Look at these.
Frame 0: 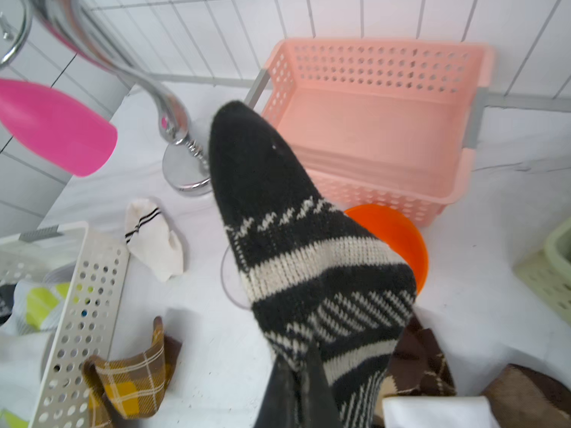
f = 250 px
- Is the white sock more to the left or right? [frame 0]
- left
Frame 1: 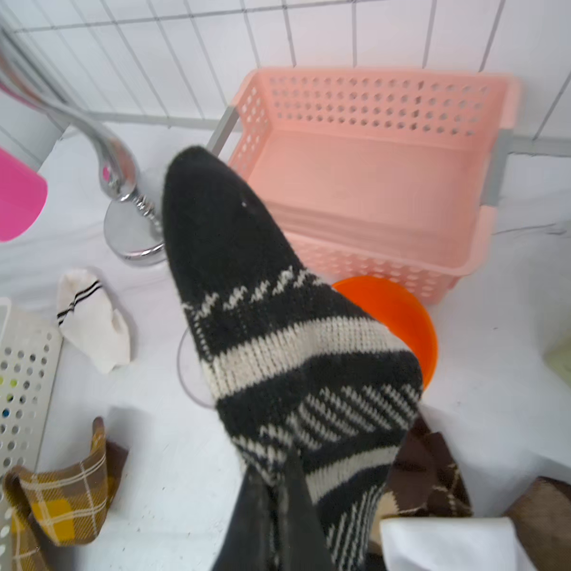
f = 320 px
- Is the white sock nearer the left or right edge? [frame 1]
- left
